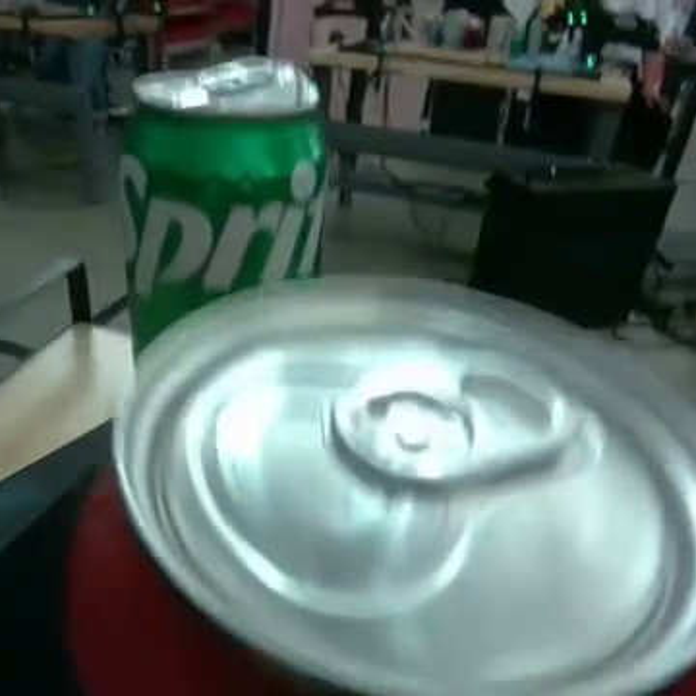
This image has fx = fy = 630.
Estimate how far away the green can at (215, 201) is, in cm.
19.0
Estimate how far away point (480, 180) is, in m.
2.77
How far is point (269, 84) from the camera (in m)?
0.19
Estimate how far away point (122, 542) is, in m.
0.07
